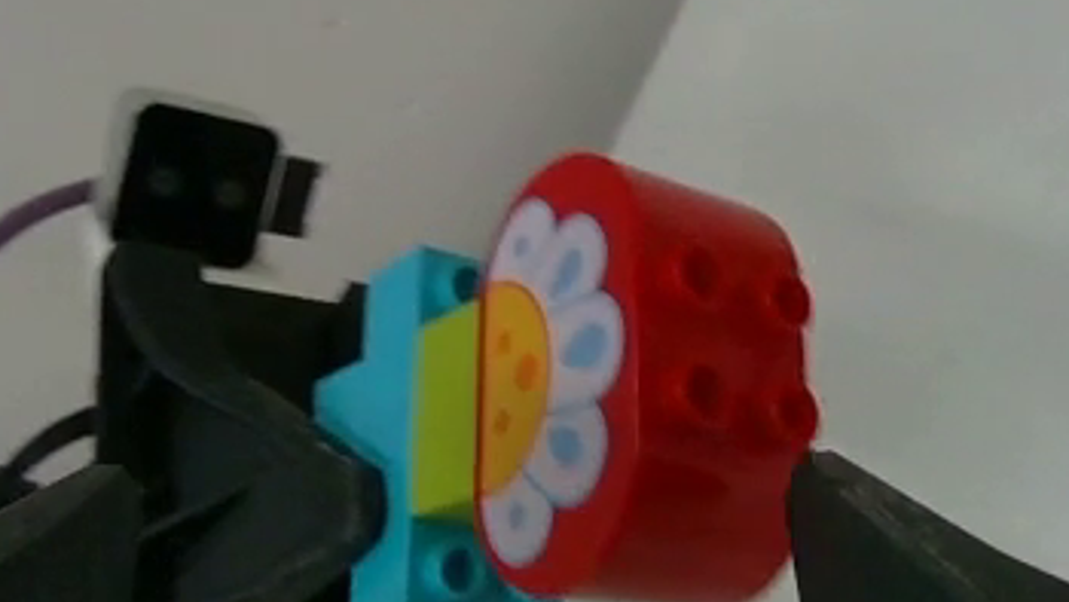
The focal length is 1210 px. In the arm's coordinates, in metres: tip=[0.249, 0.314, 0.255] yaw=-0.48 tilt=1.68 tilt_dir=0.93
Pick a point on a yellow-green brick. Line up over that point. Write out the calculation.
Yellow-green brick: at (447, 346)
Where the gripper would land: (654, 567)
Offset right in the picture ≈ -0.015 m
Offset up in the picture ≈ 0.043 m
Picture right, in the arm's axes = (cos(yaw), sin(yaw)) = (cos(-0.48), sin(-0.48)) = (0.887, -0.462)
Picture up, in the arm's axes = (-sin(yaw), cos(yaw)) = (0.462, 0.887)
Move = offset right * picture right + offset up * picture up = -0.015 * (0.887, -0.462) + 0.043 * (0.462, 0.887) = (0.007, 0.045) m
New position = tip + move = (0.249, 0.314) + (0.007, 0.045) = (0.256, 0.359) m
Distance to move = sqrt(0.007^2 + 0.045^2) = 0.046 m
Lined up before moving (within 0.02 m)? 0.046 >= 0.02, so no
